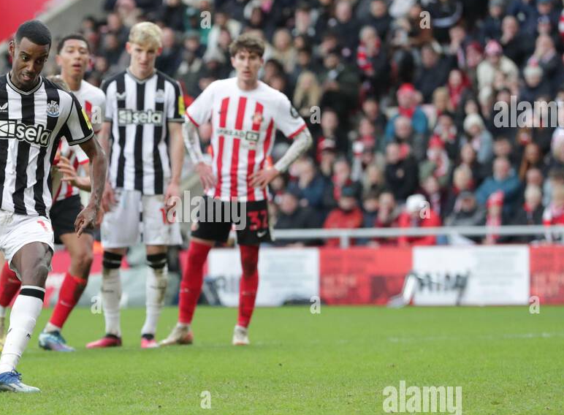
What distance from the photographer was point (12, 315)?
27.8 feet

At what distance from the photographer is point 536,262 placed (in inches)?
770

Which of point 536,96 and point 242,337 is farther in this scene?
point 536,96

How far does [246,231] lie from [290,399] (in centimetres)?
448

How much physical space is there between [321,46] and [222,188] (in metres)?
10.7

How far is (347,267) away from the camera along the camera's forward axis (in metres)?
20.5

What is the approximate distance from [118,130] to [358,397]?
4.97 metres

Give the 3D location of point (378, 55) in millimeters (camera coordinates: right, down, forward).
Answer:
(1481, -2334, 22610)

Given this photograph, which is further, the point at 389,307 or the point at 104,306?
the point at 389,307

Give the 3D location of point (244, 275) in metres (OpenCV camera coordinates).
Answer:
(-0.32, 0.59, 12.64)

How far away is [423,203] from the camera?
20653 millimetres

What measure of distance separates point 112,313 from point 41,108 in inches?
156

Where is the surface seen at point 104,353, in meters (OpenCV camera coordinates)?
(-1.42, 1.16, 11.62)

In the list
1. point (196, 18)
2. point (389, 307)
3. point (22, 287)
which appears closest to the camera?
point (22, 287)

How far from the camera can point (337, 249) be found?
810 inches

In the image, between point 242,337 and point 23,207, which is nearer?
point 23,207

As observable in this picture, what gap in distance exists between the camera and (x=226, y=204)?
41.1 feet

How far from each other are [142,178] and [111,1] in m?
14.2

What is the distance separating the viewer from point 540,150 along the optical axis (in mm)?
20377

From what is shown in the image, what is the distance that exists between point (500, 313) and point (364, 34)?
681 centimetres

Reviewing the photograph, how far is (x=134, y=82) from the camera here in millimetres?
12569

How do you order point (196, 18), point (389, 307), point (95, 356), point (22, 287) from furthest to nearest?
point (196, 18)
point (389, 307)
point (95, 356)
point (22, 287)

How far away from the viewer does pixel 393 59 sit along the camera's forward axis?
22.6m
